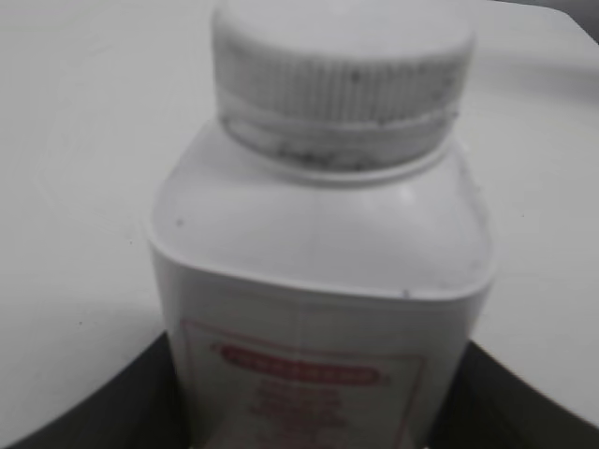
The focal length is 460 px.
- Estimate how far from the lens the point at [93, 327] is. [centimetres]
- 15.2 cm
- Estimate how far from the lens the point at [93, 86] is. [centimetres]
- 28.5 cm
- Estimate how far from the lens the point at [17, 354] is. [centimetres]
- 14.2 cm
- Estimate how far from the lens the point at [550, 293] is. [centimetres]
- 17.8 cm
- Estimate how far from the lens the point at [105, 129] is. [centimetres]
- 24.8 cm
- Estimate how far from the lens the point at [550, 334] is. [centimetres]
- 16.3 cm
